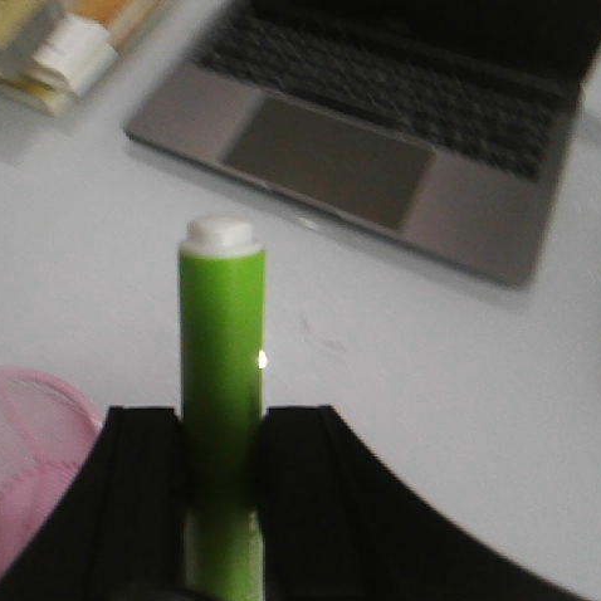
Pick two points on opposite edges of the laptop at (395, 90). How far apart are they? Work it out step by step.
True size: about 29.9 cm
Opposite edges: (205, 32), (566, 143)
Size in pixels = sqrt((566 - 205)^2 + (143 - 32)^2) = 378 px
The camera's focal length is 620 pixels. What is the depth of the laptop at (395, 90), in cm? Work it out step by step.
Distance from the camera = focal length * true size / size in pixels = 620 * 29.9 / 378 = 49.0 cm
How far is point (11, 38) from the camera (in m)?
0.442
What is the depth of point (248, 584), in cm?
12.3
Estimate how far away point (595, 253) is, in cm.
40.9
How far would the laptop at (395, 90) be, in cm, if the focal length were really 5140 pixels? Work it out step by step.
Distance from the camera = focal length * true size / size in pixels = 5140 * 29.9 / 378 = 406.6 cm
